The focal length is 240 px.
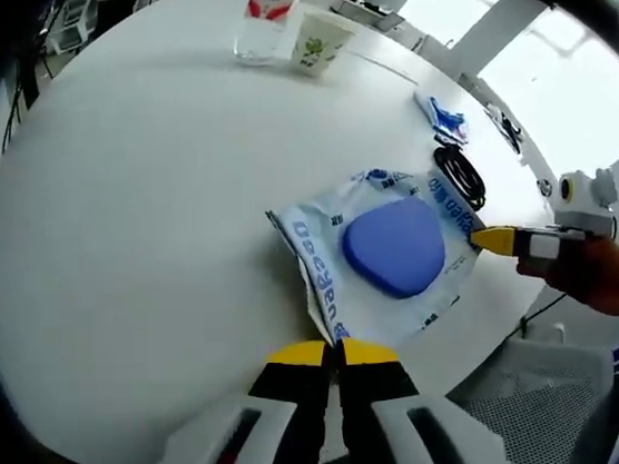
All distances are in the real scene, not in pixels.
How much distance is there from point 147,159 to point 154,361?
0.13 metres

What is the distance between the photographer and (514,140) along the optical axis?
1.05m

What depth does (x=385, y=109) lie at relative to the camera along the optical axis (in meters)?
0.29

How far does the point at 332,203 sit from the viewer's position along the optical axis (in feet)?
0.53

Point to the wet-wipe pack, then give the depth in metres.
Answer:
(382,256), 0.153 metres

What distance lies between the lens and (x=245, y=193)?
0.497 feet

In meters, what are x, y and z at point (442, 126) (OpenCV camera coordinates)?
(0.241, -0.200, 0.354)

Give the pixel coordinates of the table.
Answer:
(137, 227)

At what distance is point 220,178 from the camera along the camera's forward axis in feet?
0.49

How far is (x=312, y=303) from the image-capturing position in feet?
0.39

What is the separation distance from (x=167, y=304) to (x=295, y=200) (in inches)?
4.22

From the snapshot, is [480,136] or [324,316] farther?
[480,136]

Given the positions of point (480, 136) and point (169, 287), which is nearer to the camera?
point (169, 287)

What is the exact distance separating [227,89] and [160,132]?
0.279ft

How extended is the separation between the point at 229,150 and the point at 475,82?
3.12 m

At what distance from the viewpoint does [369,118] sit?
0.26m

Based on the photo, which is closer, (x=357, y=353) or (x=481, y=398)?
(x=357, y=353)

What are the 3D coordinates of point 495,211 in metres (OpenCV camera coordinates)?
(0.322, -0.037, 0.314)

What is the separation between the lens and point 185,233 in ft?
0.41
